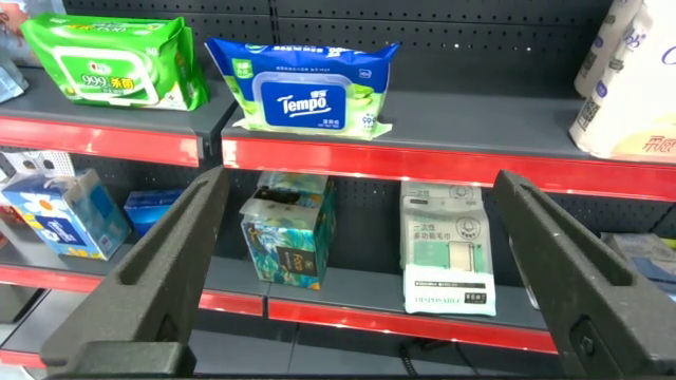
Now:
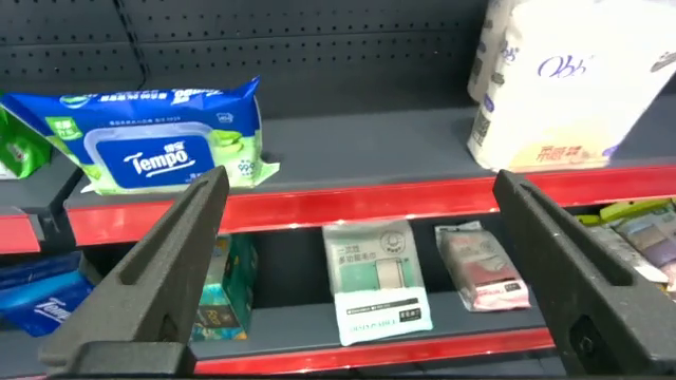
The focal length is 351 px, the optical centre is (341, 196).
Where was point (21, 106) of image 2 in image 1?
[218, 47]
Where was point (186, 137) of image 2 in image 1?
[330, 87]
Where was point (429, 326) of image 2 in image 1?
[492, 313]
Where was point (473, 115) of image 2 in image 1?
[577, 106]
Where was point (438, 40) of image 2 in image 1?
[549, 36]
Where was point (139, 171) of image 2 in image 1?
[286, 111]
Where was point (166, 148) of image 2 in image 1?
[312, 94]
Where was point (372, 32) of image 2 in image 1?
[483, 22]
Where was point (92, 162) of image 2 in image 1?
[253, 99]
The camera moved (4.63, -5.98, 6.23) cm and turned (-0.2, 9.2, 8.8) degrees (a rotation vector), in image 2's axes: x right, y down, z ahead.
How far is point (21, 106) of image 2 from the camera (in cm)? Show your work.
Match in image 1: (218, 47)
Lens distortion: small
Corrected for the turn = (218, 47) rotated by (0.2, -9.2, -8.8) degrees = (126, 60)
Disparity in x = 126 - 21 = 105 px
Pixels from centre = 126 - 341 = -215 px
Depth = (focal length · move right - pixels from centre · move ahead) / disparity = (351 · 4.63 - (-215) · 6.23) / 105 = (1625.13 - (-1339.45)) / 105 = 2964.58 / 105 = 28.2 cm
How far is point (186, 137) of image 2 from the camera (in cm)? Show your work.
Match in image 1: (330, 87)
Lens distortion: small
Corrected for the turn = (330, 87) rotated by (0.2, -9.2, -8.8) degrees = (256, 91)
Disparity in x = 256 - 186 = 70 px
Pixels from centre = 256 - 341 = -85 px
Depth = (focal length · move right - pixels from centre · move ahead) / disparity = (351 · 4.63 - (-85) · 6.23) / 70 = (1625.13 - (-529.55)) / 70 = 2154.68 / 70 = 30.8 cm
